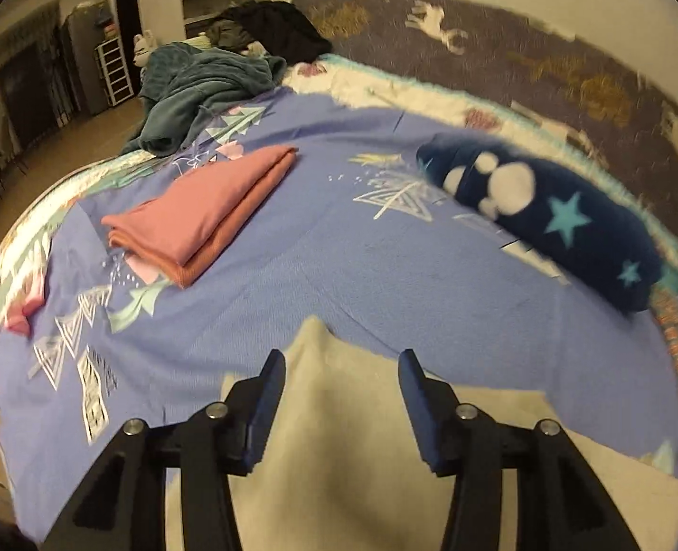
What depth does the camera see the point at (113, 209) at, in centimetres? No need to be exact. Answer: 42 cm or so.
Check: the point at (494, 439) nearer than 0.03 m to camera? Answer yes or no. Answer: no
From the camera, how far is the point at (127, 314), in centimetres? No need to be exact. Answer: About 28 cm.
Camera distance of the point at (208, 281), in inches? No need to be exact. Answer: Its depth is about 11 in.
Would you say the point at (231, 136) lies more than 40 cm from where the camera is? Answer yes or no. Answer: yes
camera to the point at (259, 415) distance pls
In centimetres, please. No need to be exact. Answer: It's roughly 8 cm from the lens.
